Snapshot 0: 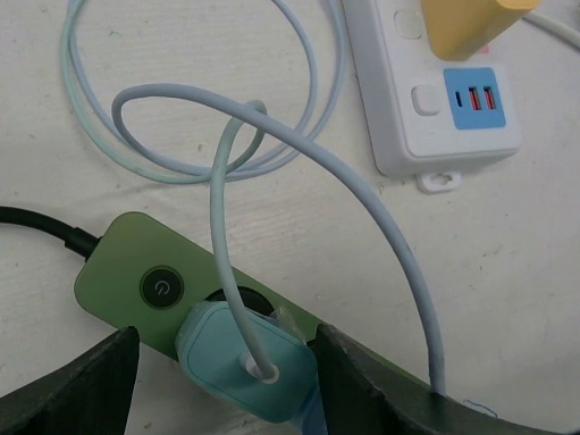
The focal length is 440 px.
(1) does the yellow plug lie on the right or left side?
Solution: Right
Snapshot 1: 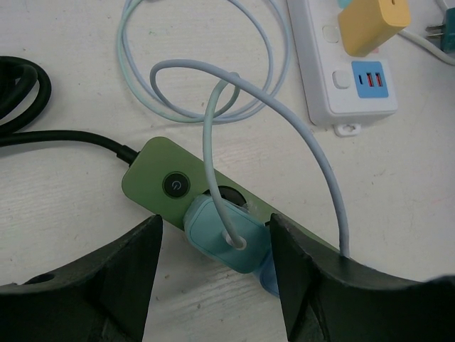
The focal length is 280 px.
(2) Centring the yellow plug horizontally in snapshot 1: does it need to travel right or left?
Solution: Left
